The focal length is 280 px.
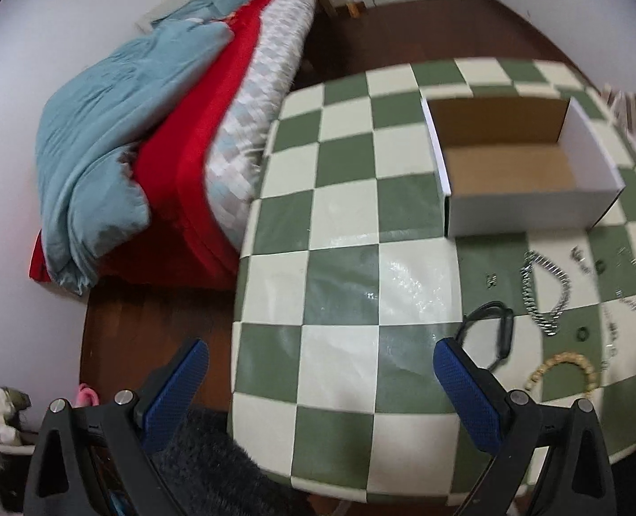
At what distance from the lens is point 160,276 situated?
654 millimetres

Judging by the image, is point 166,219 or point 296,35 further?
point 296,35

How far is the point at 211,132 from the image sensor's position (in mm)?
413

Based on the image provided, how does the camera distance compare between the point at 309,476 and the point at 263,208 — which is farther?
the point at 263,208

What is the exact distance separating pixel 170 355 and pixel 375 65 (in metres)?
1.565

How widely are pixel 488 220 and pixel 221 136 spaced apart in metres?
0.415

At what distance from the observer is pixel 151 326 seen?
3.276 feet

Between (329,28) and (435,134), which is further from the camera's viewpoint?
(329,28)

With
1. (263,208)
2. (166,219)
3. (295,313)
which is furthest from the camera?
(166,219)

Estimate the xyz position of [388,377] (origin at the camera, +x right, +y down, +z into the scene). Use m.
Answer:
(0.061, 0.104, 0.216)

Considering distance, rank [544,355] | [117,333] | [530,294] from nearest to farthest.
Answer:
[544,355], [530,294], [117,333]

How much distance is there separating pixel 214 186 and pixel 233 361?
0.850ft

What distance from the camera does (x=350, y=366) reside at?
0.765 feet

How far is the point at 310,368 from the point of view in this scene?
0.810ft

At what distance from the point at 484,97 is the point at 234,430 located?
1.427 ft

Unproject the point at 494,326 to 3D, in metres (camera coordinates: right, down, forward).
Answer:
(0.152, 0.058, 0.195)

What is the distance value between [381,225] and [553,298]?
18.9 cm

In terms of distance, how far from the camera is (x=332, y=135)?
34.8 cm

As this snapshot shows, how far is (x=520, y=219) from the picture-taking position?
190mm

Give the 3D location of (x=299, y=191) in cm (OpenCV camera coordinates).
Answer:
(-2.3, -8.2, 33.2)

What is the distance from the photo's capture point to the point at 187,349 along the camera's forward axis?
94 millimetres

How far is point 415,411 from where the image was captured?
196 millimetres

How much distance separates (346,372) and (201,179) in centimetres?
34.1
